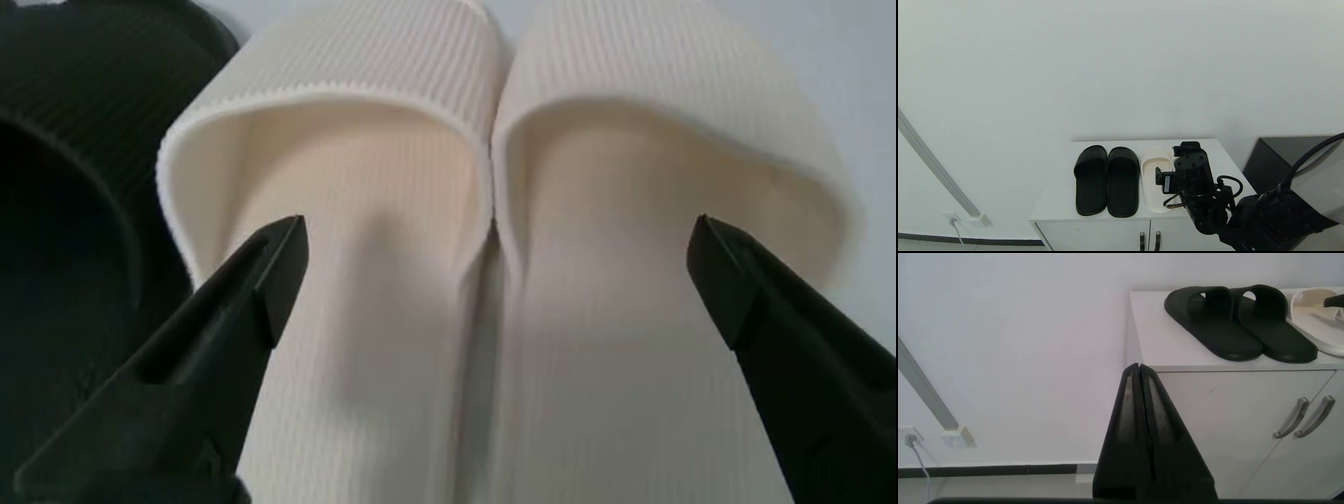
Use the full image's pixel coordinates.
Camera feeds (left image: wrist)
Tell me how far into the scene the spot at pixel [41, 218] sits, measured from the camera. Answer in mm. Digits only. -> 172
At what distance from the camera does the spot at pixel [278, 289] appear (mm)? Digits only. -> 106
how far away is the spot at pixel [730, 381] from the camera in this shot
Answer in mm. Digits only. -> 152
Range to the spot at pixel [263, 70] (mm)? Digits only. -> 141
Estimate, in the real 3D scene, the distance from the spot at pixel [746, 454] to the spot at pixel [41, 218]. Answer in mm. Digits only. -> 234
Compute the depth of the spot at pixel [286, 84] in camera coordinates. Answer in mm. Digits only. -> 134
